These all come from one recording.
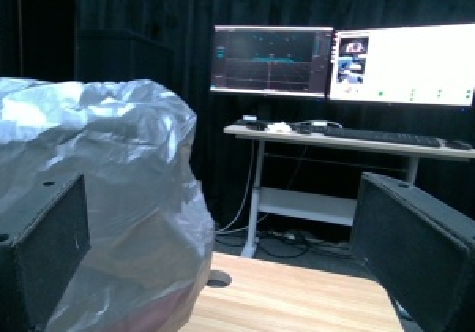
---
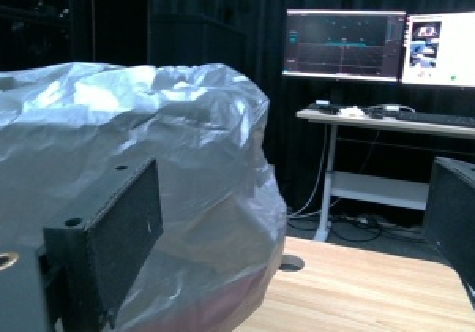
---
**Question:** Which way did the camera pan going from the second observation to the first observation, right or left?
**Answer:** right

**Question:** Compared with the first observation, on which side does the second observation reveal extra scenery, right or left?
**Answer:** left

